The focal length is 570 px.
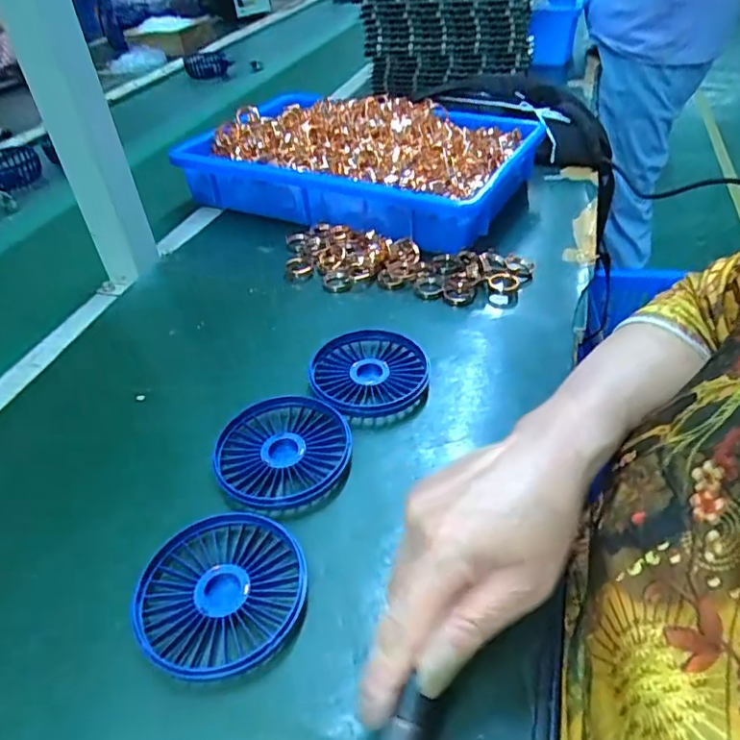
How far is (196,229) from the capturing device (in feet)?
1.998

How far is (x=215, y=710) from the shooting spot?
0.261 m

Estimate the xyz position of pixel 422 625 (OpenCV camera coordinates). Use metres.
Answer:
(0.021, 0.104, 0.231)

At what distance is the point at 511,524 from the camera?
240mm

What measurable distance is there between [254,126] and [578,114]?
0.402 meters

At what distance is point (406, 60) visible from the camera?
2.809 feet

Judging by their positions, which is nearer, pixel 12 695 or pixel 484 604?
pixel 484 604

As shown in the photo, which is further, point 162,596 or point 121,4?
point 121,4

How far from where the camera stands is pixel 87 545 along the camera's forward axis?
1.099ft

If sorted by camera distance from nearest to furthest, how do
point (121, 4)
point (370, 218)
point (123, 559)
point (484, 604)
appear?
point (484, 604)
point (123, 559)
point (370, 218)
point (121, 4)

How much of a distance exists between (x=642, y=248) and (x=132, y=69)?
3.552 ft

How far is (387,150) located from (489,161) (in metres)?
0.107

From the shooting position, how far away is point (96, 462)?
383 mm

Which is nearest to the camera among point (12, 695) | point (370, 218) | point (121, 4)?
point (12, 695)

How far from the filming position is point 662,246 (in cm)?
198.2

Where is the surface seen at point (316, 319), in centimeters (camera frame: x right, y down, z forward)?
(-4.5, -4.3, 48.0)

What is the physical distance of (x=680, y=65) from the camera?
1.027 metres

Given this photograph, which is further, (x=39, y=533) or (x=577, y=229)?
(x=577, y=229)

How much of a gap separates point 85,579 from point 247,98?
1.049m

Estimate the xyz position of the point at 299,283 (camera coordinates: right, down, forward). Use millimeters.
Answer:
(-65, -80, 523)

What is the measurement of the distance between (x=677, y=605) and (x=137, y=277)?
48.5cm

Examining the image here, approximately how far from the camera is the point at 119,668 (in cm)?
27.8

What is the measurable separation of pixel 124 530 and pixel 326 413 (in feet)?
0.469
